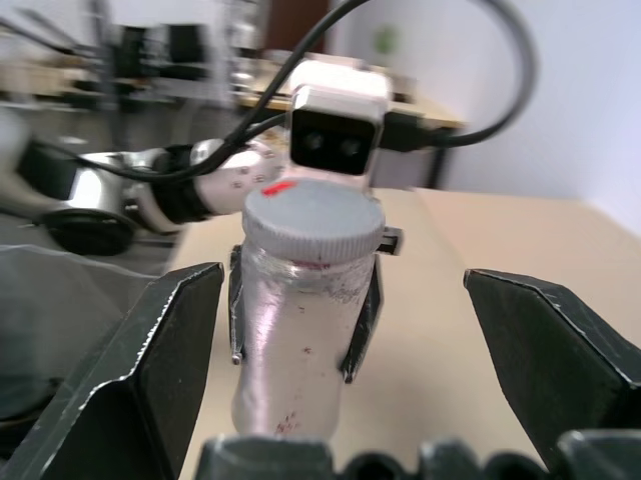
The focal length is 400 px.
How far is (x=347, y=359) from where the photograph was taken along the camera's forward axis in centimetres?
15.2

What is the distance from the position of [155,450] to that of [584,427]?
0.069 m

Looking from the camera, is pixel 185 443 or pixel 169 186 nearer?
pixel 185 443

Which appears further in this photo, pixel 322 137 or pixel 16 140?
pixel 16 140

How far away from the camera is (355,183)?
0.204 meters

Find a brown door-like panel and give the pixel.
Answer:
(295,25)

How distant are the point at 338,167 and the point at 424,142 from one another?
0.048 m

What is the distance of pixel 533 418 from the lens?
75 millimetres

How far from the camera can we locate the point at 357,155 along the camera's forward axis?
190 mm

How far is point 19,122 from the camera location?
0.292m

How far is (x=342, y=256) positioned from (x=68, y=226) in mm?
269

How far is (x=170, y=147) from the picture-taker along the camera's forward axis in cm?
32.9

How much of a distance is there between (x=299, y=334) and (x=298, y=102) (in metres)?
0.102

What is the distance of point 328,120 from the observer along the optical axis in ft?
0.579

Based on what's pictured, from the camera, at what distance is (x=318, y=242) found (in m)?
0.114

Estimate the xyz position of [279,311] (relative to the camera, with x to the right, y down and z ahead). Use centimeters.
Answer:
(-1.1, 2.3, 12.8)

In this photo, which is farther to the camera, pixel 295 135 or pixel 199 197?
pixel 199 197

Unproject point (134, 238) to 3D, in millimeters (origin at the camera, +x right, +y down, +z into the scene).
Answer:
(-150, 0, 333)
